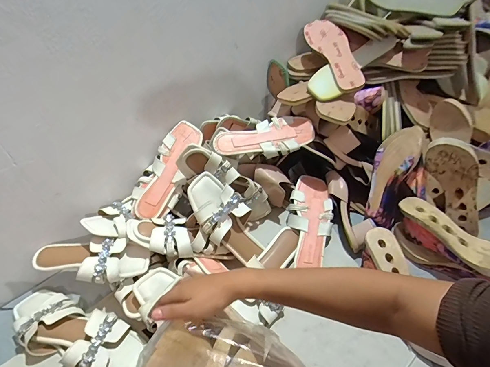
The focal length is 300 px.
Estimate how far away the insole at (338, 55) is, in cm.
71.1
